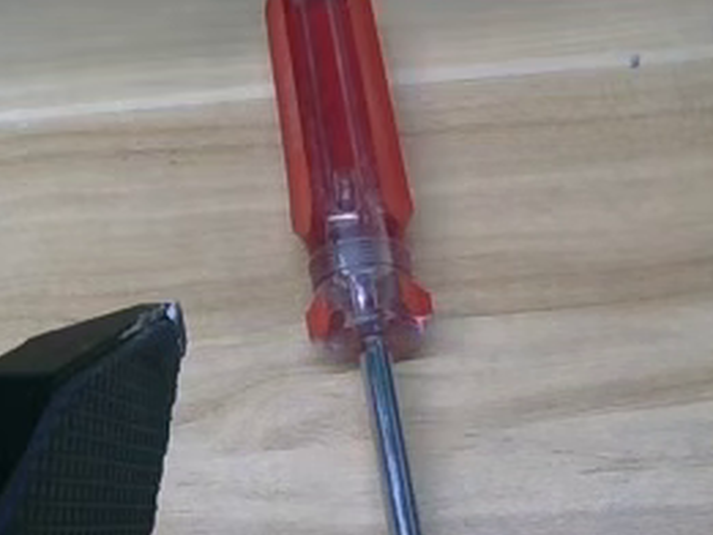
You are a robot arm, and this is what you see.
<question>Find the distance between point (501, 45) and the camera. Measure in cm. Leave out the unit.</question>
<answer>24.5</answer>
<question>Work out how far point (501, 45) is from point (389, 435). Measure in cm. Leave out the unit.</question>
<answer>10.1</answer>
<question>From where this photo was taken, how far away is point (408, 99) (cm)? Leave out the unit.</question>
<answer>23.8</answer>
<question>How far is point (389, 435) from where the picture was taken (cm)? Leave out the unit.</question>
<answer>19.1</answer>
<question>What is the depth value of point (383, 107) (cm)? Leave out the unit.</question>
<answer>22.5</answer>
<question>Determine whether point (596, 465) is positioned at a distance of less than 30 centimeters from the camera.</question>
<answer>yes</answer>
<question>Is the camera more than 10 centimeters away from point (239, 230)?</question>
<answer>yes</answer>
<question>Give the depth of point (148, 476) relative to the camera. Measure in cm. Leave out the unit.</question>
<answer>9.7</answer>
